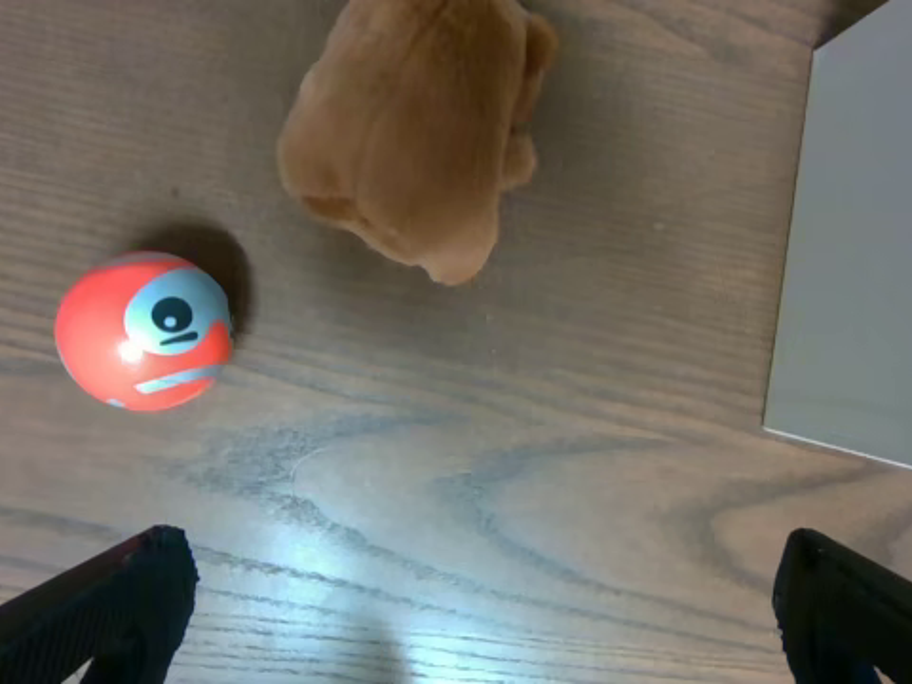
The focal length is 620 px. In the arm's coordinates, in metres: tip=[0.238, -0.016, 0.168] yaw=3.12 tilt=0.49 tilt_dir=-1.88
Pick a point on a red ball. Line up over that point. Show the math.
Red ball: at (145, 329)
Going straight down, the gripper lands at: (415, 420)
Error right in the image ~ -0.094 m
Error up in the image ~ 0.038 m
Image right, in the arm's axes = (cos(yaw), sin(yaw)) = (cos(3.12), sin(3.12)) = (-1.000, 0.022)
Image up, in the arm's axes = (-sin(yaw), cos(yaw)) = (-0.022, -1.000)
Move = error right * image right + error up * image up = -0.094 * (-1.000, 0.022) + 0.038 * (-0.022, -1.000) = (0.093, -0.040) m
Goal = tip + move = (0.238, -0.016) + (0.093, -0.040) = (0.331, -0.056) m
Distance to move = sqrt(0.093**2 + (-0.040)**2) = 0.101 m
Already lined up (within 0.02 m)? 0.101 >= 0.02, so no
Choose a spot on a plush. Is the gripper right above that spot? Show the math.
Plush: at (413, 126)
Going straight down, the gripper lands at: (415, 420)
Error right in the image ~ -0.005 m
Error up in the image ~ 0.104 m
Image right, in the arm's axes = (cos(yaw), sin(yaw)) = (cos(3.12), sin(3.12)) = (-1.000, 0.022)
Image up, in the arm's axes = (-sin(yaw), cos(yaw)) = (-0.022, -1.000)
Move = error right * image right + error up * image up = -0.005 * (-1.000, 0.022) + 0.104 * (-0.022, -1.000) = (0.003, -0.104) m
Goal = tip + move = (0.238, -0.016) + (0.003, -0.104) = (0.241, -0.120) m
Distance to move = sqrt(0.003**2 + (-0.104)**2) = 0.104 m
Lined up (within 0.02 m)? 0.104 >= 0.02, so no
